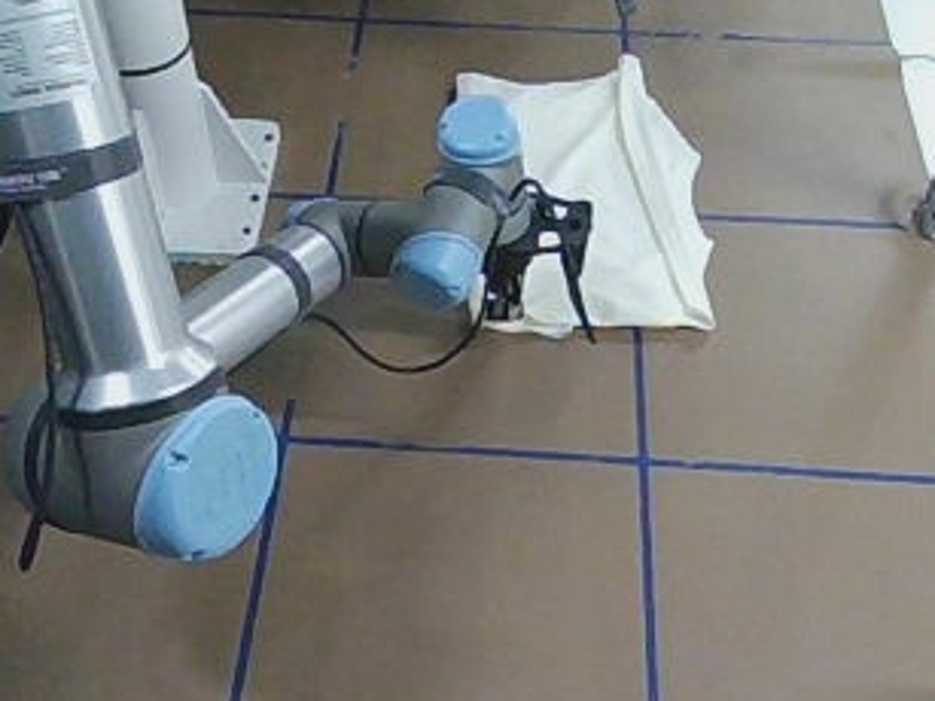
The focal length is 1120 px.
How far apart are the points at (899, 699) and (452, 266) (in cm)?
59.0
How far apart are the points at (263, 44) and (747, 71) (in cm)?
71.2
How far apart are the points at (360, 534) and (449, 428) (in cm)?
17.0
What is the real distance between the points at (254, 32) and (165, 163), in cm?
42.7
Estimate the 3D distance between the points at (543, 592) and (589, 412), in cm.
23.7
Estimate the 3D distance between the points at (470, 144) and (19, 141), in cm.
47.6
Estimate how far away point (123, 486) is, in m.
0.738
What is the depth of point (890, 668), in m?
1.093
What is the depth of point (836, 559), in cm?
116.5
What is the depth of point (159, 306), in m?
0.720
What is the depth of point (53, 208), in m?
0.672
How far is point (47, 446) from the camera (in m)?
0.782
